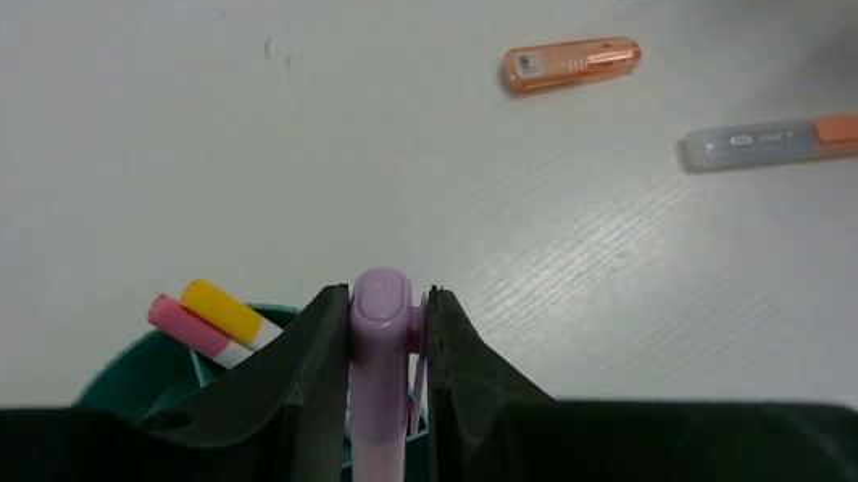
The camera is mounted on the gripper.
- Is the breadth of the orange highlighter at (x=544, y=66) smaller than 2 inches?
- yes
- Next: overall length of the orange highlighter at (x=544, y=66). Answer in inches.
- Measured along its longest side, the orange highlighter at (x=544, y=66) is about 3.4 inches.
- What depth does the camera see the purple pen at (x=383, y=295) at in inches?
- The picture puts the purple pen at (x=383, y=295) at a depth of 5.5 inches.
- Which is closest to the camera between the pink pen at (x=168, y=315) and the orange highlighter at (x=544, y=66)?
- Of the pink pen at (x=168, y=315) and the orange highlighter at (x=544, y=66), the camera is closer to the pink pen.
